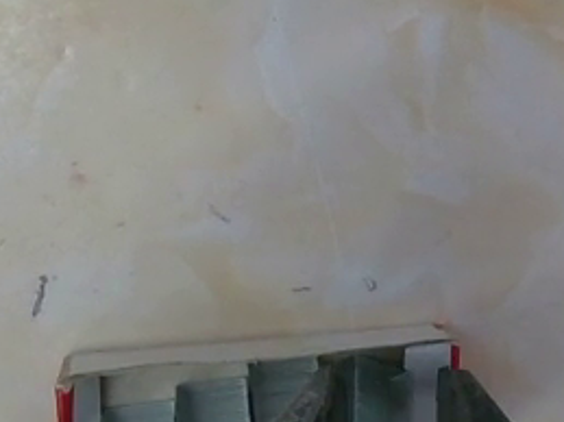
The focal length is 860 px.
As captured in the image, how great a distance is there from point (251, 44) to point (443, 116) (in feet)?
0.114

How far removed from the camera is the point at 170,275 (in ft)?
0.493

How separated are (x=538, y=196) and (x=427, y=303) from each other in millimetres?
28

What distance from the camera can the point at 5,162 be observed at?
5.69 inches

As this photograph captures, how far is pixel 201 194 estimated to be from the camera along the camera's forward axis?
0.148m

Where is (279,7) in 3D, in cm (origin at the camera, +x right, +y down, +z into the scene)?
(0.0, -3.3, 14.3)

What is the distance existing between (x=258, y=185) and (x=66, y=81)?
1.35 inches

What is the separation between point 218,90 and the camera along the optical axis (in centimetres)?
14.5

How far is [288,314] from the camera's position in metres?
0.154

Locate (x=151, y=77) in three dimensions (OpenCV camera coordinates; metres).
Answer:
(-0.020, -0.021, 0.144)

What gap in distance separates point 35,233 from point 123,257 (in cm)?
1.4

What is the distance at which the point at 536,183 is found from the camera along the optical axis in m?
0.153

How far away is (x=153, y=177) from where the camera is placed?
14.7 cm

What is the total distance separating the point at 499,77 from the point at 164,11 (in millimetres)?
57

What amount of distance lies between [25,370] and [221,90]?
0.058 meters

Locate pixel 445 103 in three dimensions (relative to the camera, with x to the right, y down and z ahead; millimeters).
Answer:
(29, -19, 148)

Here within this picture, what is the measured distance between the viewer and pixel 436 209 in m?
0.152

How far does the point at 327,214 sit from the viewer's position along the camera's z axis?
0.150 meters
